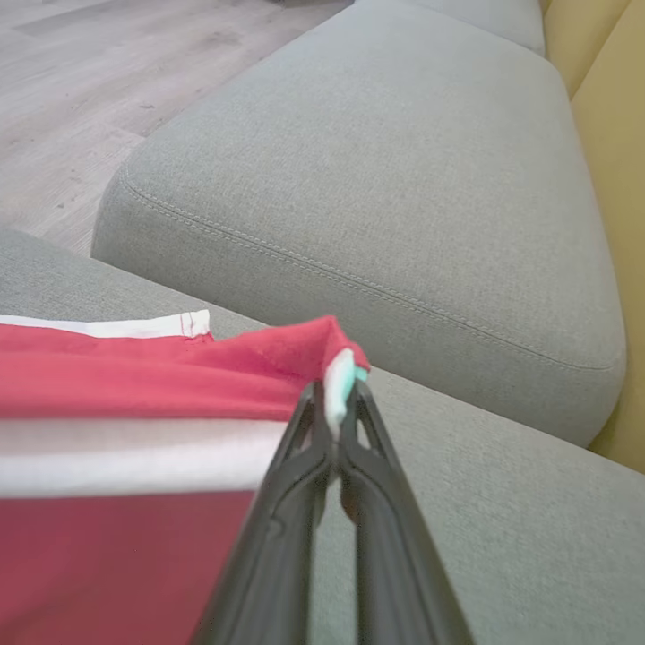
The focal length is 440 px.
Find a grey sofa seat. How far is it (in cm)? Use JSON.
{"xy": [362, 191], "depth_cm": 43.9}
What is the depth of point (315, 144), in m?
0.468
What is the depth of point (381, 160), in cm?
47.6
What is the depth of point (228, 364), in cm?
18.0
